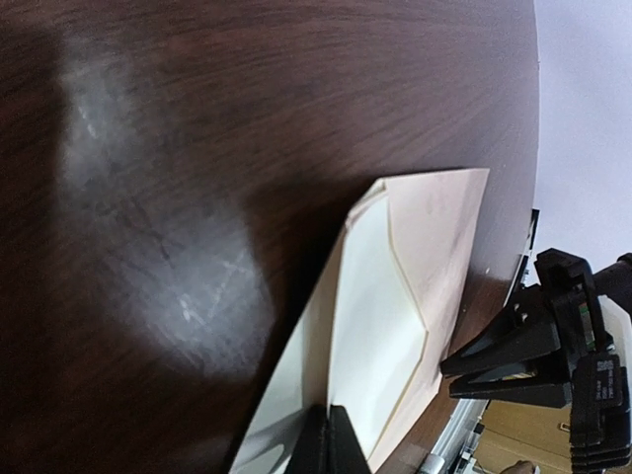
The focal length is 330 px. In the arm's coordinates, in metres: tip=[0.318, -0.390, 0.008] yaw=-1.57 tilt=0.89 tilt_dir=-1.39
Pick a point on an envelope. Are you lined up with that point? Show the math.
Envelope: pixel (367, 346)
Where the gripper would land if lowered vertically: (319, 414)
Offset right in the picture ≈ 0.023 m
Offset up in the picture ≈ 0.015 m
Picture right, in the arm's axes = (cos(yaw), sin(yaw)) = (cos(-1.57), sin(-1.57)) = (0.001, -1.000)
Picture up, in the arm's axes = (-sin(yaw), cos(yaw)) = (1.000, 0.001)
Move = offset right * picture right + offset up * picture up = 0.023 * (0.001, -1.000) + 0.015 * (1.000, 0.001) = (0.015, -0.023) m
Target = tip + move = (0.318, -0.390) + (0.015, -0.023) = (0.333, -0.413) m
Distance to move = sqrt(0.015^2 + (-0.023)^2) = 0.027 m
Lined up (within 0.02 m)? 0.027 >= 0.02, so no
